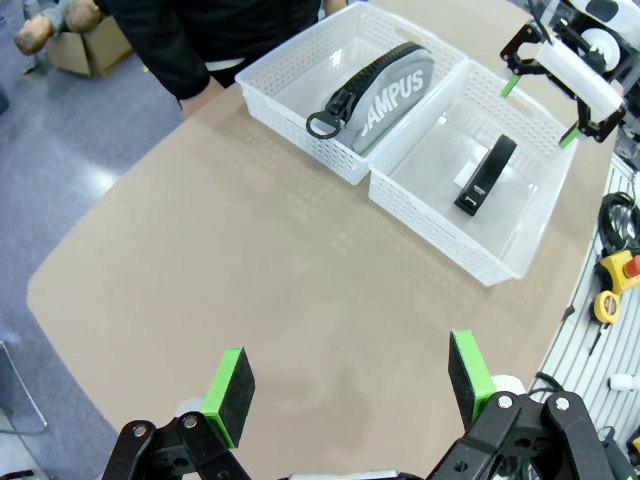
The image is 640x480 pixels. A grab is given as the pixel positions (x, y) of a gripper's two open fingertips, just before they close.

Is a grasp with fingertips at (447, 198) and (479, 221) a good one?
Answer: No

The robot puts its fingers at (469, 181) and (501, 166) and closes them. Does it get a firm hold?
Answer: No

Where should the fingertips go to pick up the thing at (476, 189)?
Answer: [[470, 163], [500, 185]]

